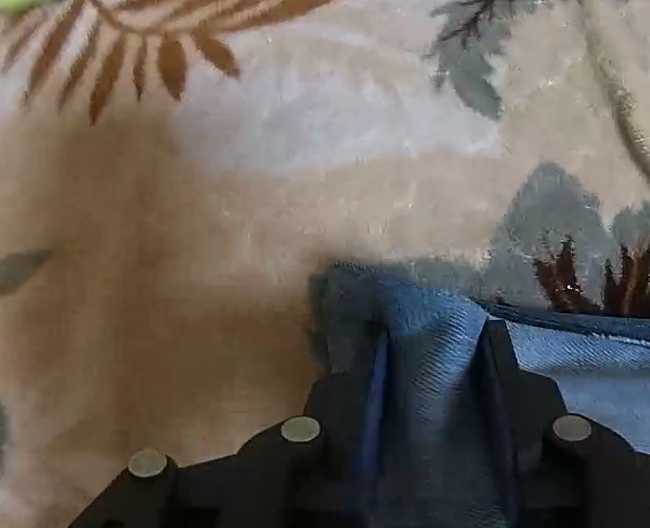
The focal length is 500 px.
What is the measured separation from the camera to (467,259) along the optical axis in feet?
0.523

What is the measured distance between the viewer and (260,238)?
0.522 ft

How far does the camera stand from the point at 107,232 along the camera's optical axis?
0.157 meters

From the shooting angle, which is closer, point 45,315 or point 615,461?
point 615,461

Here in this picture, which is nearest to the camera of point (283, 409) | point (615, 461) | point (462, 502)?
point (615, 461)

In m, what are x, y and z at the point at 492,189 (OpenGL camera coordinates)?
(0.057, 0.025, -0.164)

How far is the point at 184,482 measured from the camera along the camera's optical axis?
0.076m

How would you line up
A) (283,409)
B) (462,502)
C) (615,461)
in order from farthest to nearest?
(283,409) → (462,502) → (615,461)

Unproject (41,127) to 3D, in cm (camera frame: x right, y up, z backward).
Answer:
(-10.9, 4.6, -16.2)

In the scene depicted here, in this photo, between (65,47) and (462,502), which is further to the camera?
(65,47)

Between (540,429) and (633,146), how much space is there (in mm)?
145

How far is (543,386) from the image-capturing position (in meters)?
0.087

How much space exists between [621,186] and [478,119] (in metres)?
0.062

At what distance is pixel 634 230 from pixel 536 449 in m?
0.128

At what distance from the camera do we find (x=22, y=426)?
0.472ft

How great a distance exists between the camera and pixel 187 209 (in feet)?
0.524

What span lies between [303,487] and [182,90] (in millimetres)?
141

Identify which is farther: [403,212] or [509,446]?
[403,212]

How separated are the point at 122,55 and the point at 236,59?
4.6cm

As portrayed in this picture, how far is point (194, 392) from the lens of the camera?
5.91 inches

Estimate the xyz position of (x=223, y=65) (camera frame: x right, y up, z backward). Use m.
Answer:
(-0.039, 0.070, -0.169)

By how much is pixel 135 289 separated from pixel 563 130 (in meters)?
0.163

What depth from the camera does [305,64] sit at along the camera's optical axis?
170 mm
